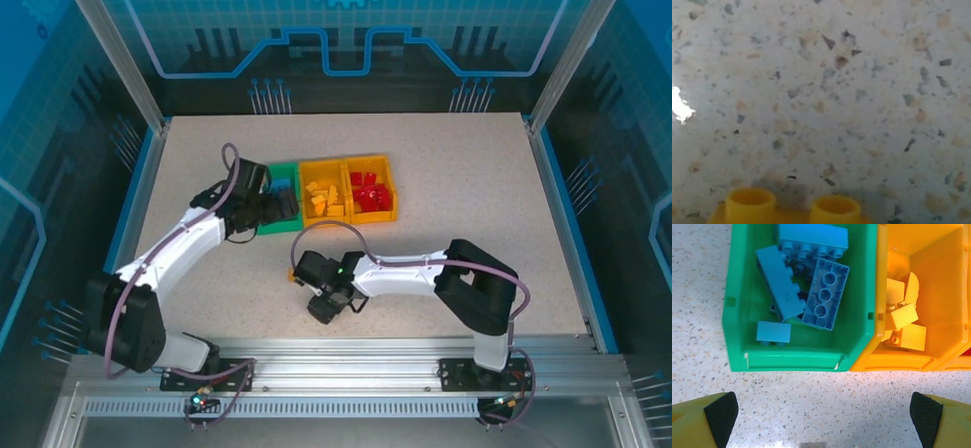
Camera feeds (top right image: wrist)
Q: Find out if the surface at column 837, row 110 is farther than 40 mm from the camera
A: Yes
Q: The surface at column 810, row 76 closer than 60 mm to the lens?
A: No
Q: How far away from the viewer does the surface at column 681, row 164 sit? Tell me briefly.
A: It's about 90 mm away.
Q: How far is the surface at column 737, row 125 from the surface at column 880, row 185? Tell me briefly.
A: Just about 31 mm.
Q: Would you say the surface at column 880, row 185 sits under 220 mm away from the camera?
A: Yes
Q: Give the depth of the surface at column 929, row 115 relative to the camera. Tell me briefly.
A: I'd say 87 mm.
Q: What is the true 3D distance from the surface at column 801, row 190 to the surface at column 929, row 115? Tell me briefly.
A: About 30 mm.
